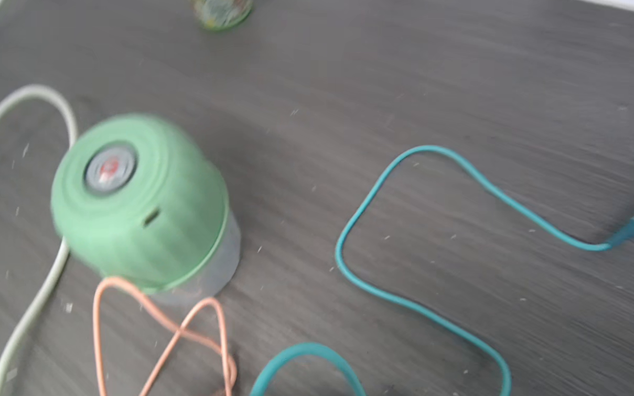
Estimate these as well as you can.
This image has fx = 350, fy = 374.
nearer item, the surface at column 248, row 161 vs the surface at column 149, row 126 = The surface at column 149, row 126.
farther from camera (the surface at column 175, row 74 vs the surface at column 389, row 242) = The surface at column 175, row 74.
range to the surface at column 350, row 288 = 242 mm.
distance from camera to the surface at column 405, row 340 = 225 mm.
the surface at column 455, row 261 distance from viewpoint = 248 mm.
